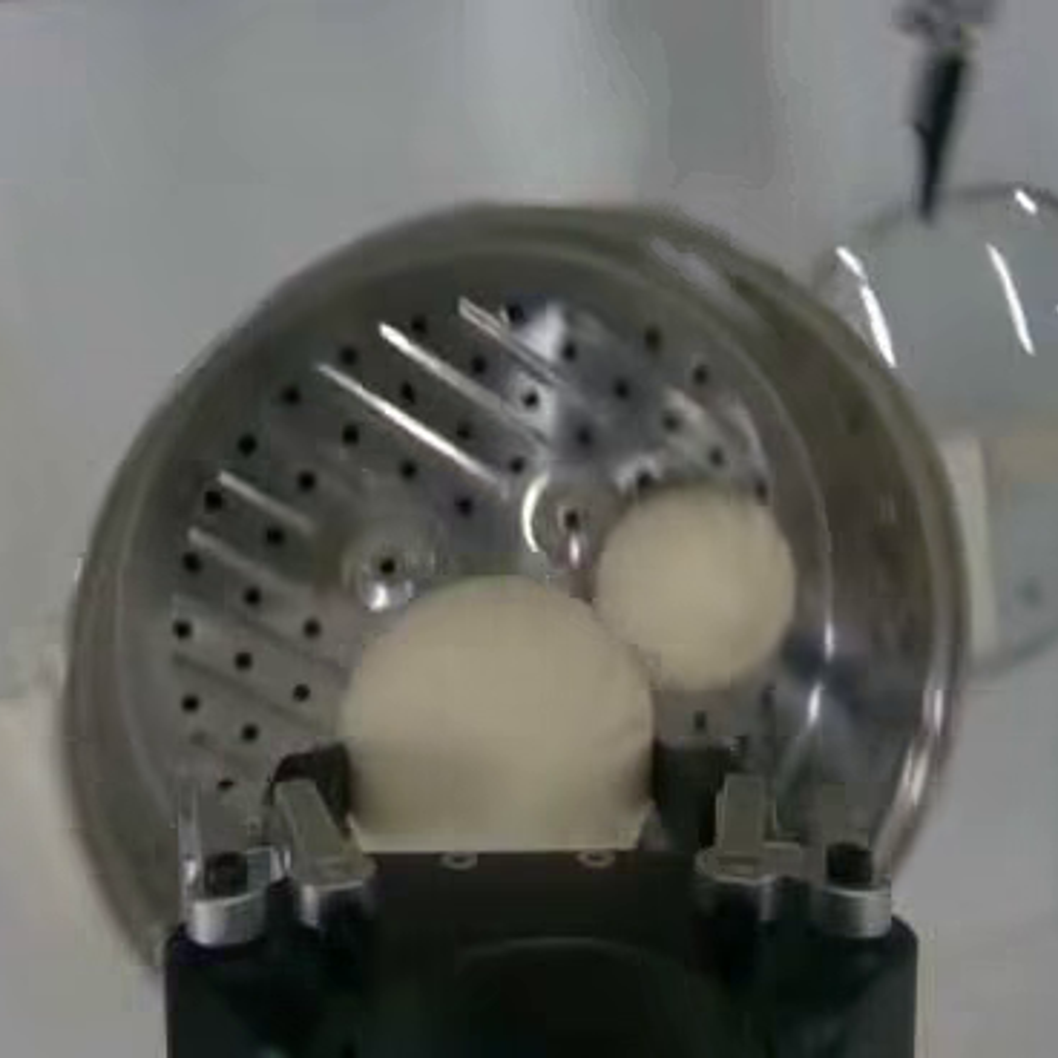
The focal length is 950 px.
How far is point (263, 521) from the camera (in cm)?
34.0
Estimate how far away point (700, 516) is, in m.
0.343
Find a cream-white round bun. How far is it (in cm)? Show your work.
Position in the image: (694, 570)
Opposite edges: (635, 506), (765, 659)
Size in pixels = sqrt((765 - 635)^2 + (659 - 506)^2) = 201 px
True size: about 7.2 cm
Distance from the camera = focal length * true size / size in pixels = 950 * 7.2 / 201 = 34.0 cm
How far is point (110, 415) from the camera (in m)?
0.459
